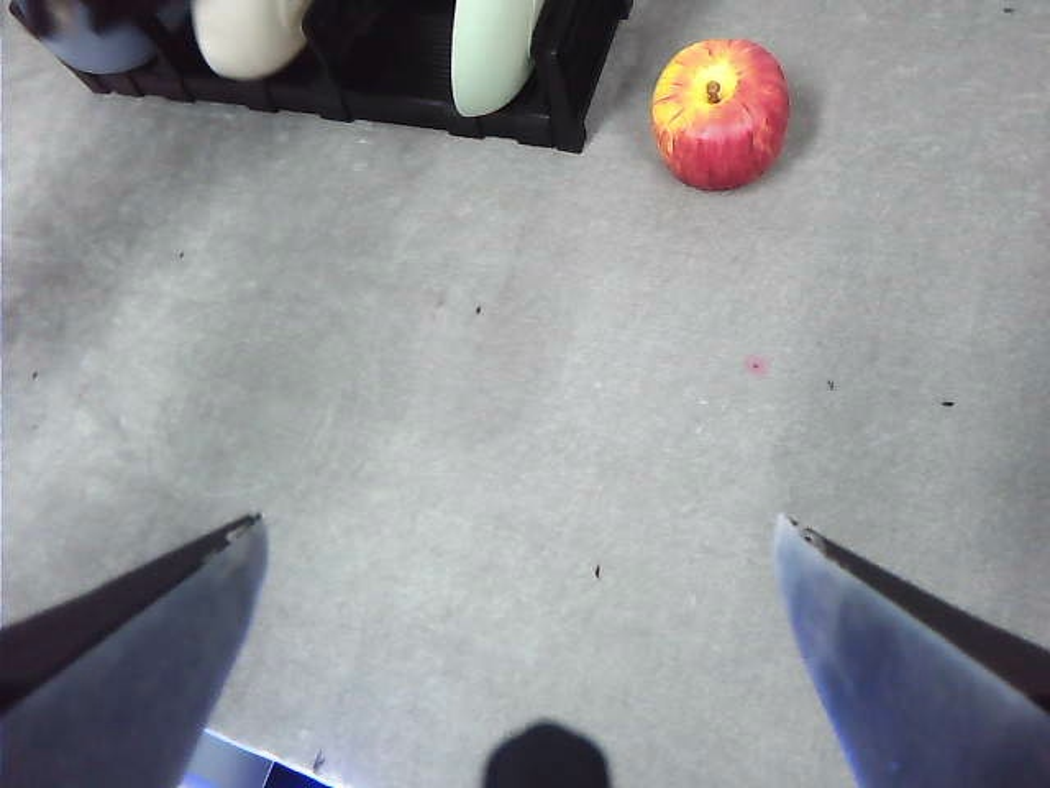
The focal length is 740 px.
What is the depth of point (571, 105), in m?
0.427
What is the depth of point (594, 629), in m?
0.354
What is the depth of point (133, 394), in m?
0.461
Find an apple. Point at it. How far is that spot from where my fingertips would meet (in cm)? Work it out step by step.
Where the fingertips would meet: at (537, 534), depth ≈ 13.4 cm
Apple: at (719, 94), depth ≈ 37.3 cm
Ahead = object depth - fingertip depth = 37.3 - 13.4 = 23.9 cm
Right of the fingertips ≈ 9.1 cm
Down from the fingertips ≈ -17.5 cm
Straight-line distance = sqrt(ahead^2 + right^2 + down^2) = sqrt(23.9^2 + 9.1^2 + (-17.5)^2) = 31.0 cm
